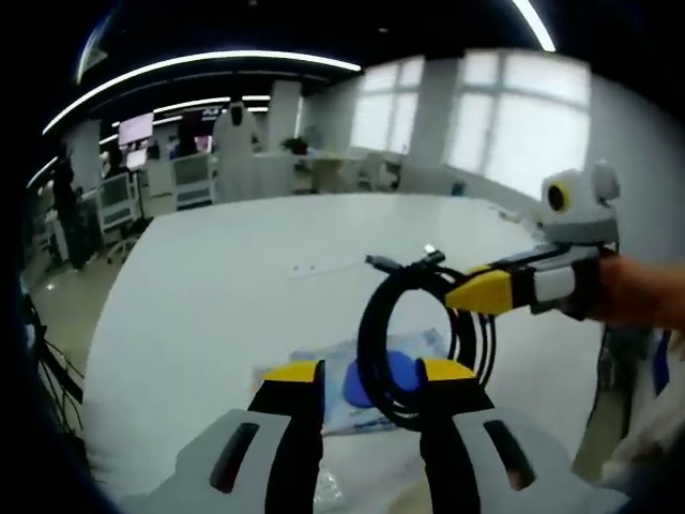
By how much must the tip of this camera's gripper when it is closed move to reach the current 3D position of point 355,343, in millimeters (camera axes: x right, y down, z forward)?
(-12, 58, 174)

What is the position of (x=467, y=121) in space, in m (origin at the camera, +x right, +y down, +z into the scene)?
(1.219, -1.725, 2.167)

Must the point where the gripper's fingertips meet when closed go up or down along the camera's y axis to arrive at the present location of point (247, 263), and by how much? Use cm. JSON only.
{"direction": "up", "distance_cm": 5.1}

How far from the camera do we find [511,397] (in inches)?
9.51

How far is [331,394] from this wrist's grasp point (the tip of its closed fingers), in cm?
14.9

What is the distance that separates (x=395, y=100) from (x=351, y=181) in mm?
1631

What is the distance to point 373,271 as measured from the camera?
1.616 ft

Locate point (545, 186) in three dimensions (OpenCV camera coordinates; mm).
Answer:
(163, -70, 151)

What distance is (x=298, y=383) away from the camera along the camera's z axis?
8.1 cm

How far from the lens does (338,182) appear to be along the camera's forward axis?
10.117 ft

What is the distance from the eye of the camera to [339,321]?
0.35 meters

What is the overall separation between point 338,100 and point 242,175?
3384 mm

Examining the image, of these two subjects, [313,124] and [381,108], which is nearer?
[381,108]

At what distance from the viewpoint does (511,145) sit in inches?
72.47

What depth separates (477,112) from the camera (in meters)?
2.02

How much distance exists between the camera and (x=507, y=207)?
6.775ft

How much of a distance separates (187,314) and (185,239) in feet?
1.10

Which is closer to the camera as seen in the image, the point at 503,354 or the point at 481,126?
the point at 503,354

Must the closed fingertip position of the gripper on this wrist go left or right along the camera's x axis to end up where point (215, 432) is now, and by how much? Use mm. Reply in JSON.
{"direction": "left", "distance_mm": 43}

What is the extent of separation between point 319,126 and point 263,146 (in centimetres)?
148.2

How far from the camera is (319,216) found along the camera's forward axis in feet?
2.45

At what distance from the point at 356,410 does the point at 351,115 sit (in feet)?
15.83

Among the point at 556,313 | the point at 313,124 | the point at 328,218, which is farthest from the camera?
the point at 313,124

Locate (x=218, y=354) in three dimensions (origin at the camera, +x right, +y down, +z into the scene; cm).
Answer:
(-20.4, 12.5, 24.7)

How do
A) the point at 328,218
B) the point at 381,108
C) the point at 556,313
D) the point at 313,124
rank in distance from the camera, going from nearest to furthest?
the point at 556,313, the point at 328,218, the point at 381,108, the point at 313,124

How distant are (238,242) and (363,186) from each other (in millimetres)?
2647

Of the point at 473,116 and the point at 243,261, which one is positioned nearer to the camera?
the point at 243,261
